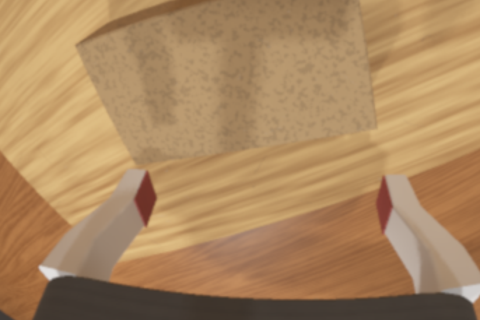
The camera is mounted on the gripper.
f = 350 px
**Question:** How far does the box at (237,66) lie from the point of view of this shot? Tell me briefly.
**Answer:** The depth is 13.0 cm.

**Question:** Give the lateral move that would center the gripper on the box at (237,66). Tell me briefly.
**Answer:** That's 1.0 cm left.

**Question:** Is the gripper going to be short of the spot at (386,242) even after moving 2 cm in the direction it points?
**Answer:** Yes

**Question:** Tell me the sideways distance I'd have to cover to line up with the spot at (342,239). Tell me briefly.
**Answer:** It comes to 4.7 cm right.

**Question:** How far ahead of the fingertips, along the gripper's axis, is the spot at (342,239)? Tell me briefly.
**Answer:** Roughly 4.8 cm ahead of the tips.

